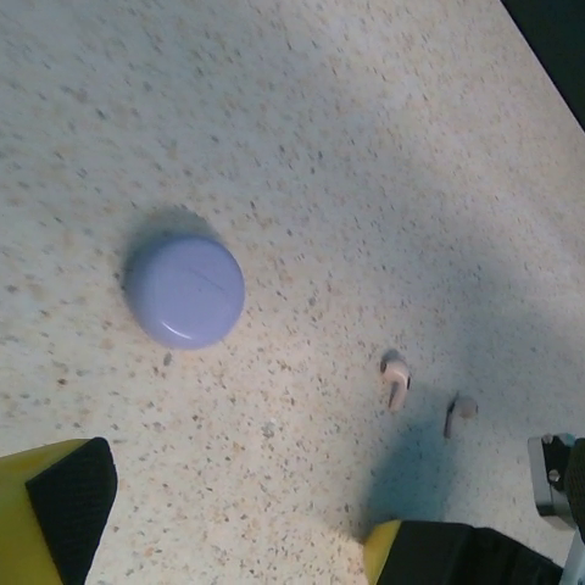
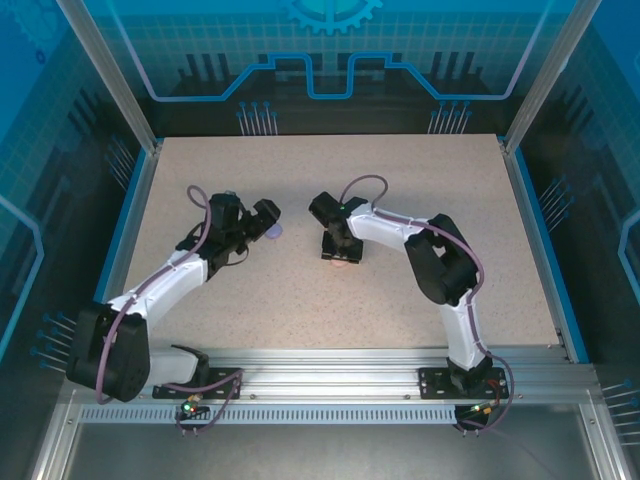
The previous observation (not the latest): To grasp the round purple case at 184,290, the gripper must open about 2 inches.
